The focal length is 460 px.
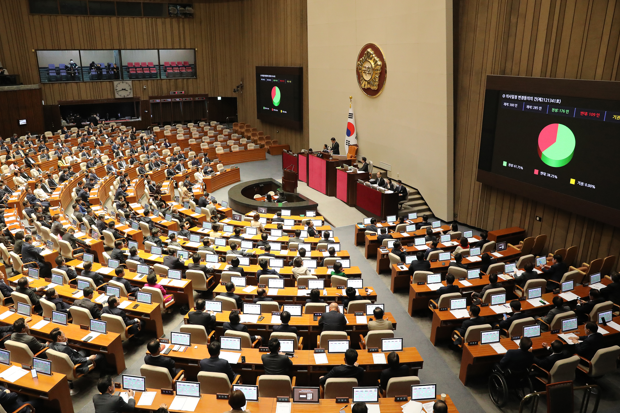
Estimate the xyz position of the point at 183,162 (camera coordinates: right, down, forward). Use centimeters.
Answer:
(-540, -186, 1959)

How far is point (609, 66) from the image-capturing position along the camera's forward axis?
9.92m

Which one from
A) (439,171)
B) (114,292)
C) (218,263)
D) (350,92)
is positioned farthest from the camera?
(350,92)

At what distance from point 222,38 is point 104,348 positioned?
26.4m

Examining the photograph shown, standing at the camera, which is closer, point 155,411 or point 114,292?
point 155,411

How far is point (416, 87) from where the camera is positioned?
1503 cm

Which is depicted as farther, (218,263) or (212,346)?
(218,263)

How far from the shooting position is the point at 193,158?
20361mm

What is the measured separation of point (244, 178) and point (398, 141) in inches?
293

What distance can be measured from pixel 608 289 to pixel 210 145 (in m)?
19.8

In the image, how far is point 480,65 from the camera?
13.2 m

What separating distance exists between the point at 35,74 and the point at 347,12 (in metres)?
18.6

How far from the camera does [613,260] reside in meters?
9.99

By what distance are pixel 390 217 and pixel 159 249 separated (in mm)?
6197

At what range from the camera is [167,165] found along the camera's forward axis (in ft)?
63.8

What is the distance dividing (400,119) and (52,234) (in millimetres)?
11272

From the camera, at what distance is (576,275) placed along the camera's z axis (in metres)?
9.02

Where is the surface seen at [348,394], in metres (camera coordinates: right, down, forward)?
(0.49, 2.38, 5.77)

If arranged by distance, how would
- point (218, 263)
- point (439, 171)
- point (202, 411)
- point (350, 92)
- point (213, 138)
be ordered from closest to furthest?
point (202, 411), point (218, 263), point (439, 171), point (350, 92), point (213, 138)

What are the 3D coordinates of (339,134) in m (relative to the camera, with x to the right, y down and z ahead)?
(1.26, -3.08, 19.78)

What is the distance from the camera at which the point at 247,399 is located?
18.7 feet

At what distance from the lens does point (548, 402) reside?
5750 millimetres

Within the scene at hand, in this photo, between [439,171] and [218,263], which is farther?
[439,171]
